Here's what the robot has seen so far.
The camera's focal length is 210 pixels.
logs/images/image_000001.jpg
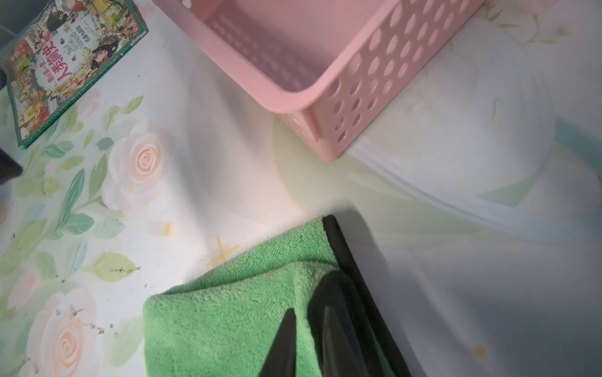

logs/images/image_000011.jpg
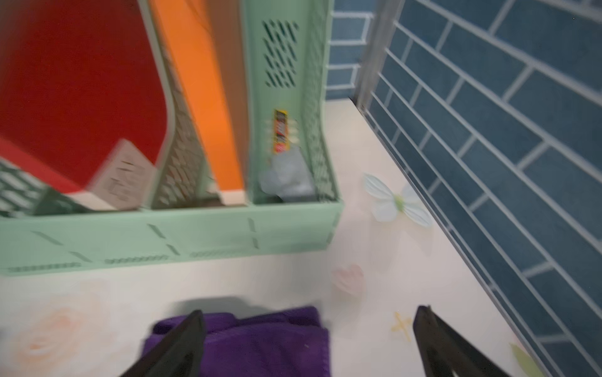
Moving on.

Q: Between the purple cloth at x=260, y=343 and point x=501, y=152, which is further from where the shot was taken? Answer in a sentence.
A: For point x=501, y=152 versus the purple cloth at x=260, y=343, the deeper object is point x=501, y=152.
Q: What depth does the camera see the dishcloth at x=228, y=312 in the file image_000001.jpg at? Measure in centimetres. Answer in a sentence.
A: The dishcloth at x=228, y=312 in the file image_000001.jpg is at a depth of 13.5 centimeters.
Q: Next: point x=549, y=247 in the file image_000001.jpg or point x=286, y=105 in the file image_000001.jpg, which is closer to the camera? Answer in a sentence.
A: Of the two, point x=549, y=247 in the file image_000001.jpg and point x=286, y=105 in the file image_000001.jpg, the one nearest the camera is point x=286, y=105 in the file image_000001.jpg.
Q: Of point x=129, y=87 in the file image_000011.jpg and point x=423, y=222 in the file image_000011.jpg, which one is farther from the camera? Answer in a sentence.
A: Of point x=423, y=222 in the file image_000011.jpg and point x=129, y=87 in the file image_000011.jpg, the one sitting further away is point x=423, y=222 in the file image_000011.jpg.
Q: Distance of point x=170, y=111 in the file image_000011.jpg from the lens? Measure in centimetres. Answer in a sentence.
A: The scene depth at point x=170, y=111 in the file image_000011.jpg is 22.7 centimeters.
